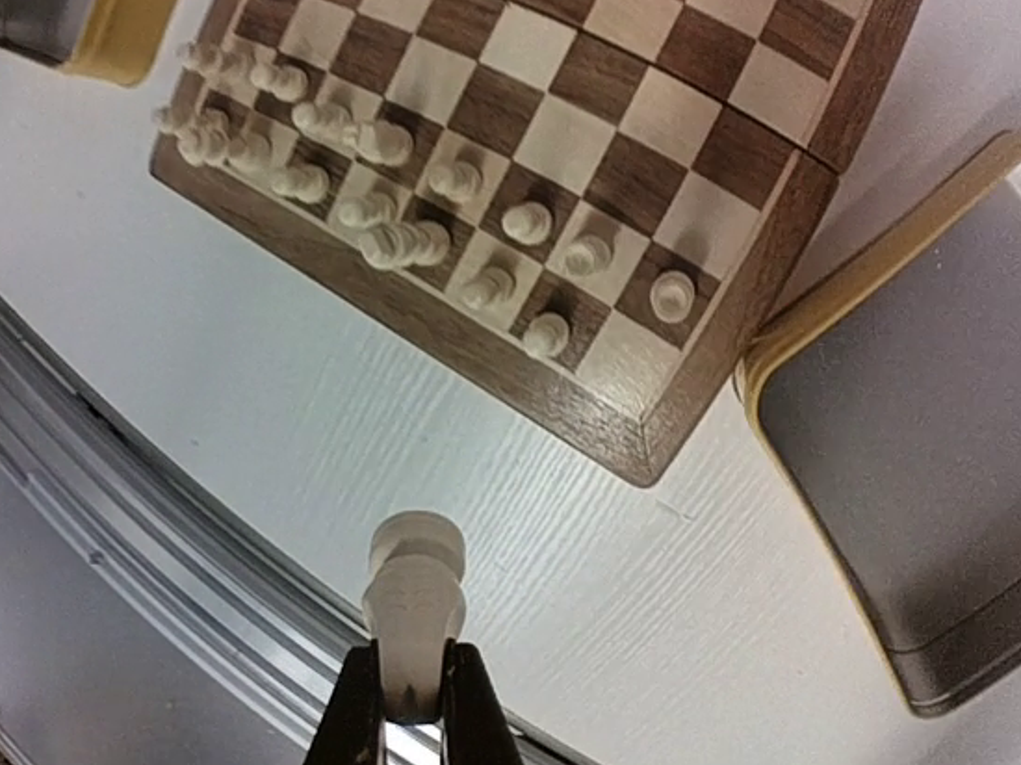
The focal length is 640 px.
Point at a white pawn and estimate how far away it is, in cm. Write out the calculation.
Position in the image: (455, 181)
Edges: (429, 182), (481, 182)
Apparent size = 481 - 429 = 52 px
Real size: about 2.1 cm
Distance from the camera = focal length * real size / apparent size = 640 * 2.1 / 52 = 25.8 cm
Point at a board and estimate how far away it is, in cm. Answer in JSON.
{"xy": [648, 78], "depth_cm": 21.2}
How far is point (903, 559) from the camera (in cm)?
22.0
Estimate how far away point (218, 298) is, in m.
0.330
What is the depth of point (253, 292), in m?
0.321
